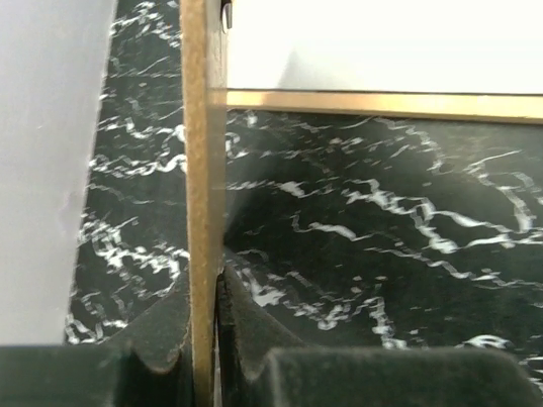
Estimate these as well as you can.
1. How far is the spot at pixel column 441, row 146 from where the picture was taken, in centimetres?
42 cm
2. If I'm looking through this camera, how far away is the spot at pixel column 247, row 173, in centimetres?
52 cm
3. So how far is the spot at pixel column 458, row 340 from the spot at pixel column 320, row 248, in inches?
6 in
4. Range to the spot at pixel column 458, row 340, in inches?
16 in
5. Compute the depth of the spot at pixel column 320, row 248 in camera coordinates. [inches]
18 in
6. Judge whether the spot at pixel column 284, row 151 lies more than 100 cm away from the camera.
No
